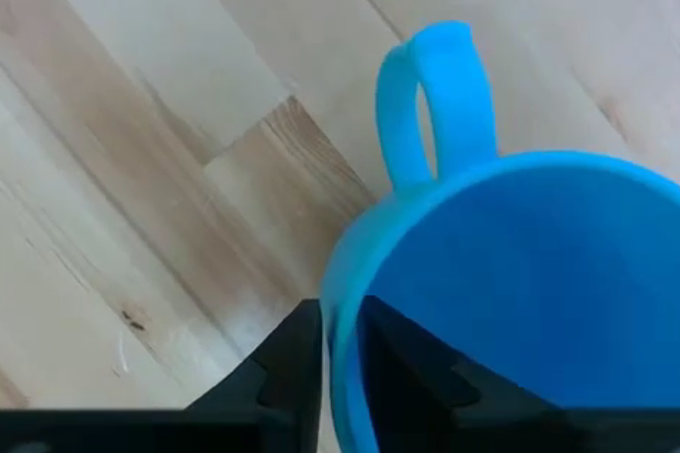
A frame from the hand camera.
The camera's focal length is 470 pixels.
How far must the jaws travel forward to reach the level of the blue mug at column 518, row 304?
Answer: 0.04 m.
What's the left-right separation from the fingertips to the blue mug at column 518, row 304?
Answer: Right 0.06 m.
